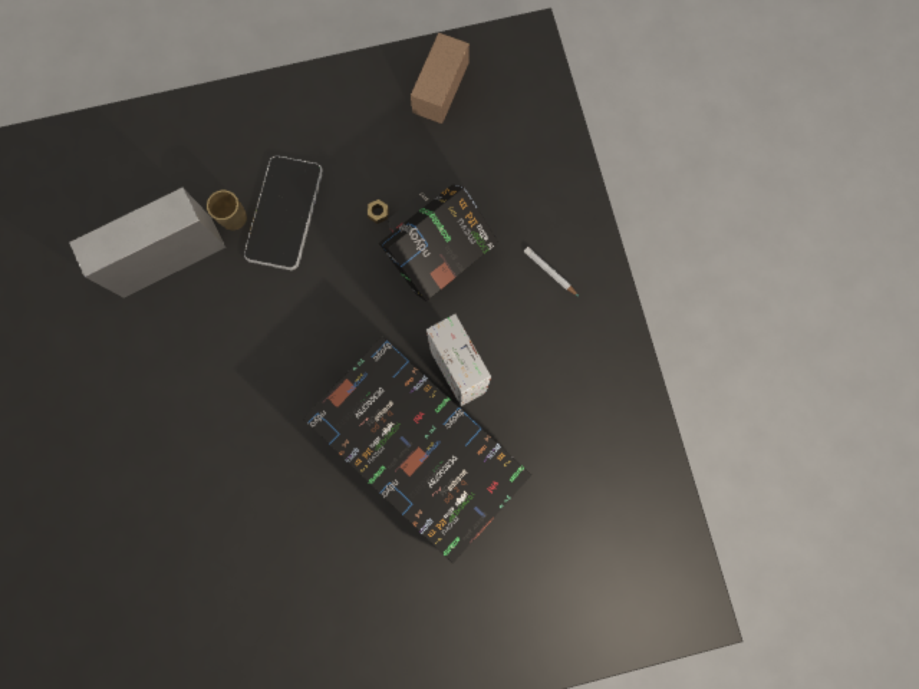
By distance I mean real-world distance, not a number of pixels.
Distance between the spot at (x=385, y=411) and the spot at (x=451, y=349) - 4.9 inches
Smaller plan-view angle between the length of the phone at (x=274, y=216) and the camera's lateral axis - 78°
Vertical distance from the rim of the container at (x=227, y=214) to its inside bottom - 1.6 inches
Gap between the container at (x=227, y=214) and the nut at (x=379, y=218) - 6.4 inches
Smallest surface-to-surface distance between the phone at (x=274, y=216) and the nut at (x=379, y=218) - 2.9 inches
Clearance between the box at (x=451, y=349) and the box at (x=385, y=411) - 0.3 inches
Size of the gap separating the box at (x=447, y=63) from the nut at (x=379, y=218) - 5.5 inches
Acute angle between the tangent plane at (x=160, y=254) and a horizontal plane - 90°
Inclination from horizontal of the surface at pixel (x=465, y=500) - 0°
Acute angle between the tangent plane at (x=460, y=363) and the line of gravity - 90°
